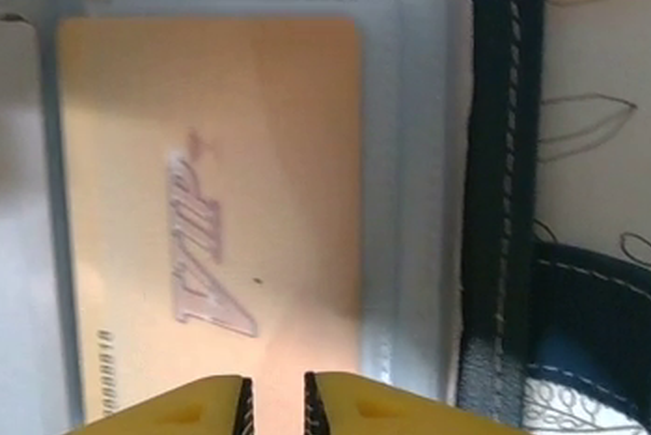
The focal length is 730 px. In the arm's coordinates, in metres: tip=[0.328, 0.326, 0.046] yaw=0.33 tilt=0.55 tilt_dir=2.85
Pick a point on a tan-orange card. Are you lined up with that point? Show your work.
Tan-orange card: pixel (211, 241)
Spot straight below the gripper: (339, 343)
Gap right in the image ≈ -0.020 m
Gap up in the image ≈ 0.014 m
Image right, in the arm's axes = (cos(yaw), sin(yaw)) = (cos(0.33), sin(0.33)) = (0.946, 0.324)
Image up, in the arm's axes = (-sin(yaw), cos(yaw)) = (-0.324, 0.946)
Move = gap right × image right + gap up × image up = -0.020 × (0.946, 0.324) + 0.014 × (-0.324, 0.946) = (-0.023, 0.007) m
Target = tip + move = (0.328, 0.326) + (-0.023, 0.007) = (0.305, 0.333) m
Distance to move = √((-0.023)² + 0.007²) = 0.024 m
Lined up (within 0.02 m)? 0.024 ≥ 0.02, so no
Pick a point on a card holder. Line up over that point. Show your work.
Card holder: pixel (497, 148)
Spot straight below the gripper: (339, 343)
Gap right in the image ≈ 0.022 m
Gap up in the image ≈ 0.030 m
Image right, in the arm's axes = (cos(yaw), sin(yaw)) = (cos(0.33), sin(0.33)) = (0.946, 0.324)
Image up, in the arm's axes = (-sin(yaw), cos(yaw)) = (-0.324, 0.946)
Move = gap right × image right + gap up × image up = 0.022 × (0.946, 0.324) + 0.030 × (-0.324, 0.946) = (0.011, 0.036) m
Target = tip + move = (0.328, 0.326) + (0.011, 0.036) = (0.339, 0.362) m
Distance to move = √(0.011² + 0.036²) = 0.038 m
Lined up to begin with (within 0.02 m)? 0.038 ≥ 0.02, so no
